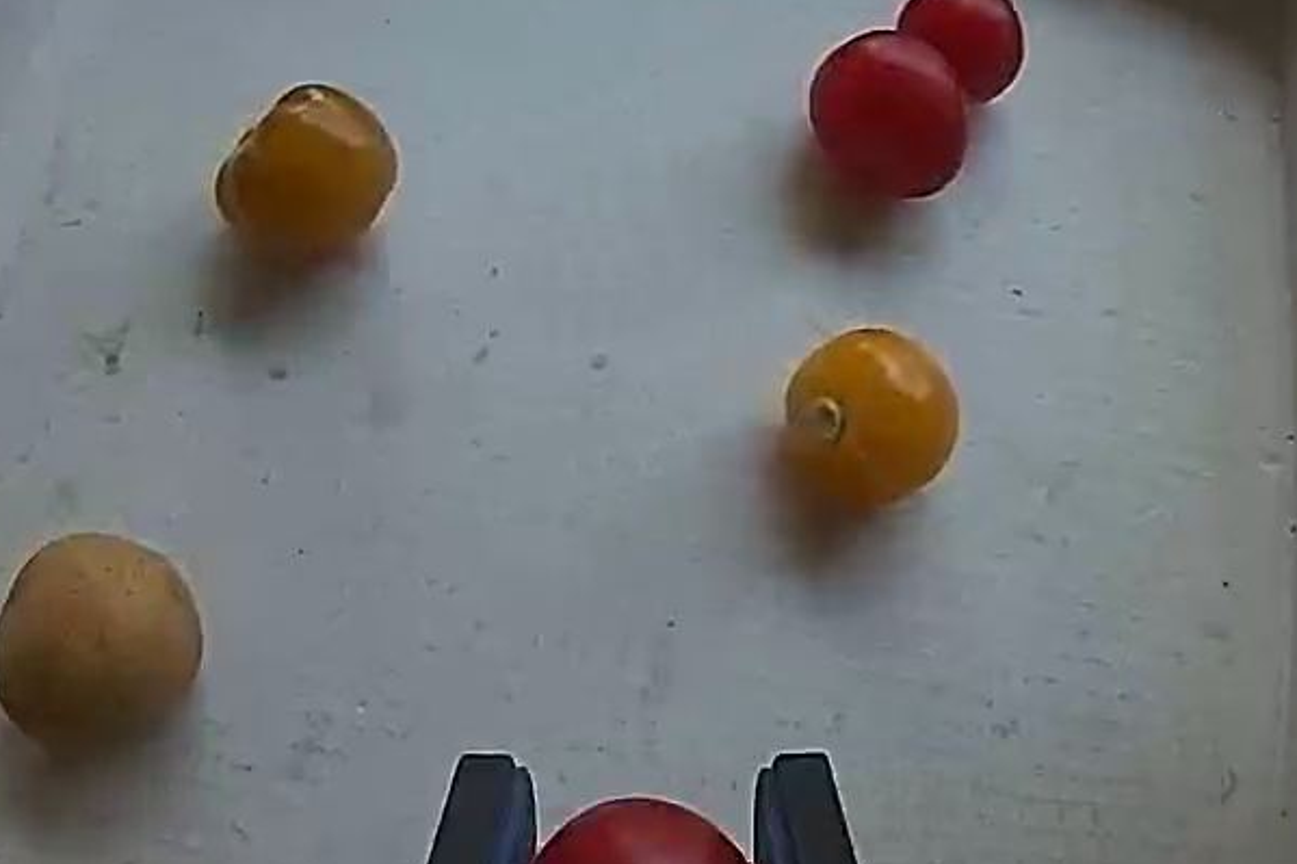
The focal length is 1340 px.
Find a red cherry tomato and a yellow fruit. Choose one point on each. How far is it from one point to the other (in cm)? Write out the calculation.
Red cherry tomato: at (891, 109), depth ≈ 17.7 cm
Yellow fruit: at (867, 432), depth ≈ 16.1 cm
Difference across the image ≈ 4.5 cm
Depth difference = 17.7 − 16.1 = 1.6 cm
Distance = √(difference across the image² + depth difference²) = √(4.5² + 1.6²) = 4.8 cm
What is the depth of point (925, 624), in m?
0.171
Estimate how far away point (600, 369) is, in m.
0.177
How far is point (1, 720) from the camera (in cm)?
15.2
